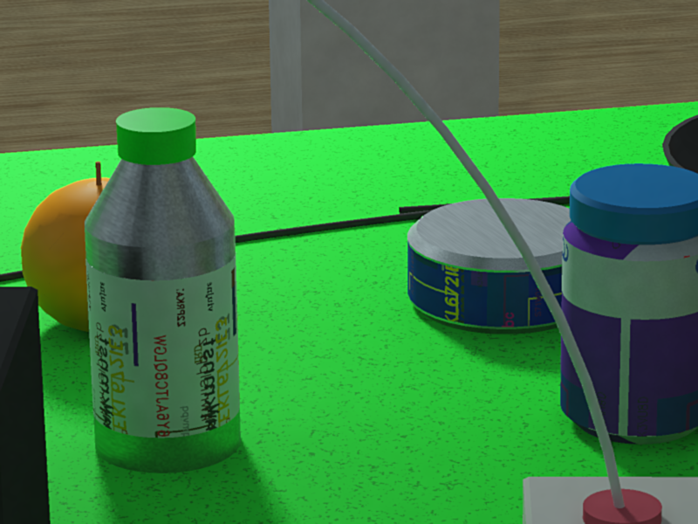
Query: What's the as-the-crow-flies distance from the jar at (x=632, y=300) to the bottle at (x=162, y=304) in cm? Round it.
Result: 18
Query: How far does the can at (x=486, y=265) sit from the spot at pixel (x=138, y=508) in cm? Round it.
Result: 22
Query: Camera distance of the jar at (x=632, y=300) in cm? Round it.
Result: 108
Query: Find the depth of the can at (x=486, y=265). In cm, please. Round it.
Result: 120
